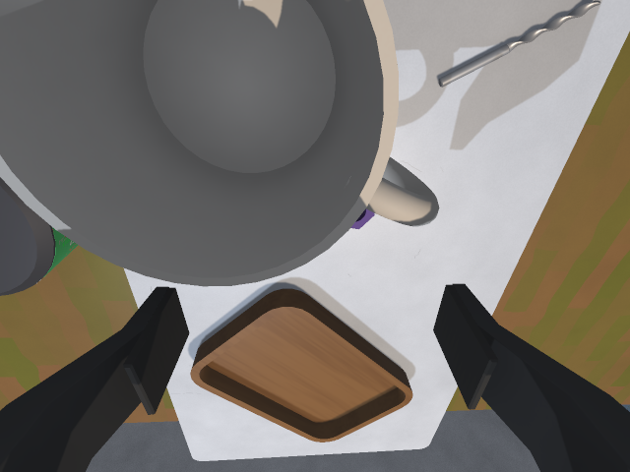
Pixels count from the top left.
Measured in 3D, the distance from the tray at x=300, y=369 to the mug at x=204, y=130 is 0.180 metres.
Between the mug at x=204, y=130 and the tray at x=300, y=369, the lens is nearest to the mug.
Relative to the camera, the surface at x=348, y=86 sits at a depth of 0.098 metres.
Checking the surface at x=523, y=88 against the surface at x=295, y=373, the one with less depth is the surface at x=523, y=88.
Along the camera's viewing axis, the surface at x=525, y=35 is 0.127 metres out.
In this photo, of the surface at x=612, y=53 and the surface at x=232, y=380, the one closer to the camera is the surface at x=612, y=53.
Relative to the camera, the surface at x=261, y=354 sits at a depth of 0.220 metres.
